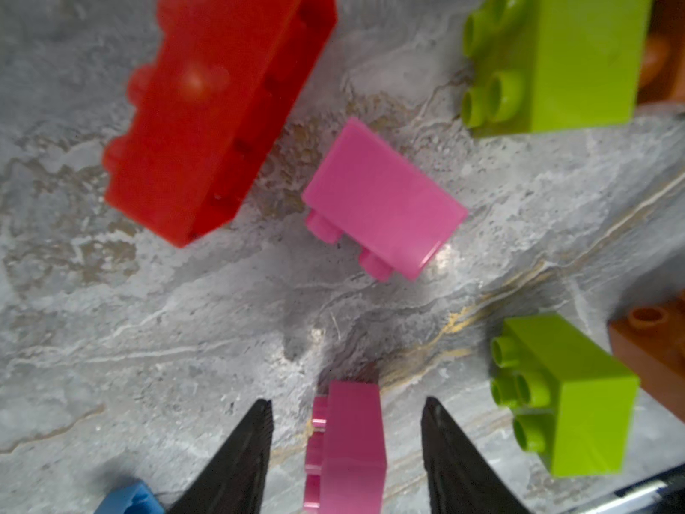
[request] Let me check the distance from the point at (266,225) to the point at (38,403).
a: 0.12 m
b: 0.25 m
c: 0.18 m
d: 0.37 m
[reply] a
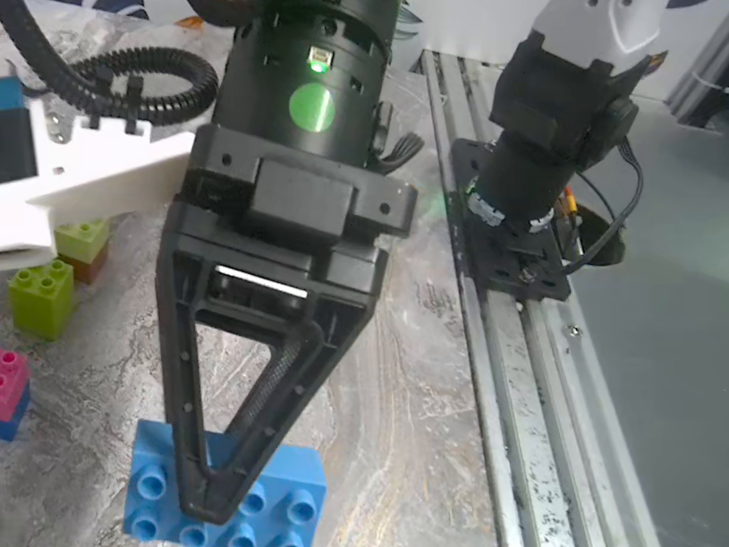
[request] Let me check the distance from the point at (573,321) to the point at (218,215).
a: 0.40 m
b: 0.65 m
c: 1.06 m
[reply] a
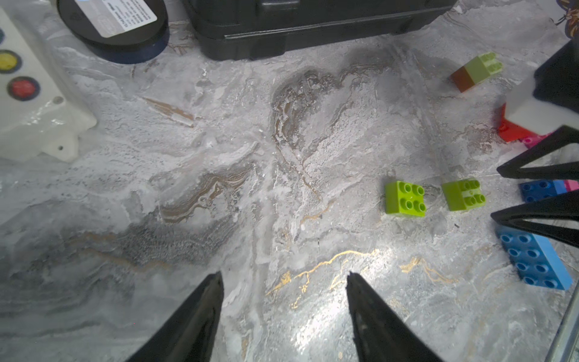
[request] Let me check the distance from the point at (522,242) to the point at (140,228).
a: 0.28 m
b: 0.39 m
[reply] b
